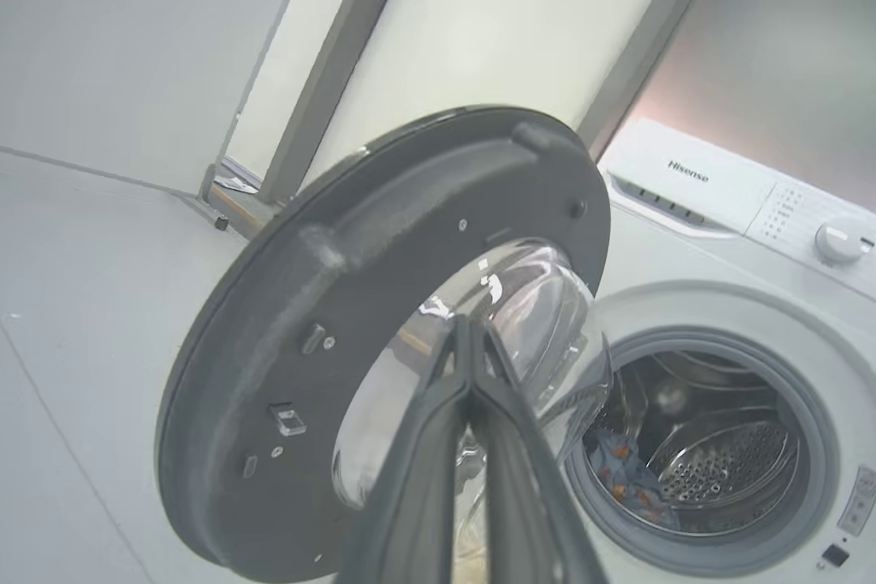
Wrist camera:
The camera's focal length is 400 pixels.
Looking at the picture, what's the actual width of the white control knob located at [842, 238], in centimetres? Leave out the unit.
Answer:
5.3
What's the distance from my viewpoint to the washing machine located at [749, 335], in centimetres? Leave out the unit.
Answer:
48.6
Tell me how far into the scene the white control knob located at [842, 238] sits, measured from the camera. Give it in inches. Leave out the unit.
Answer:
16.8
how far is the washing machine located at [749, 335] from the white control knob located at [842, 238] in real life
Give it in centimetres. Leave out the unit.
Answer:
14.7
